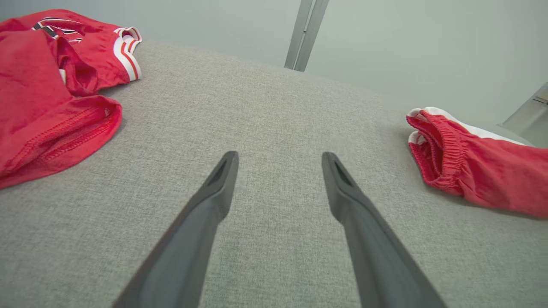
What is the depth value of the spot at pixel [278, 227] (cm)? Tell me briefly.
In this image, the depth of the spot at pixel [278, 227] is roughly 16.5 centimeters.
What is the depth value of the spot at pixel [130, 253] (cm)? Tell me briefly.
In this image, the depth of the spot at pixel [130, 253] is roughly 13.3 centimeters.
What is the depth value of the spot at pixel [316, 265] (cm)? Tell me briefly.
In this image, the depth of the spot at pixel [316, 265] is roughly 15.2 centimeters.
